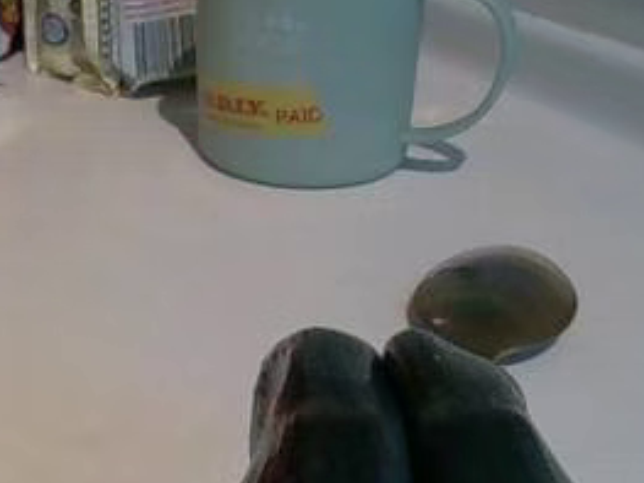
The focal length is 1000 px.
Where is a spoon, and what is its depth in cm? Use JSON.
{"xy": [500, 302], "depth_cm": 27.4}
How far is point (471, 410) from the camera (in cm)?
7.7
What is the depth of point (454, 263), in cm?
29.2
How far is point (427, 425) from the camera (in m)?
0.077
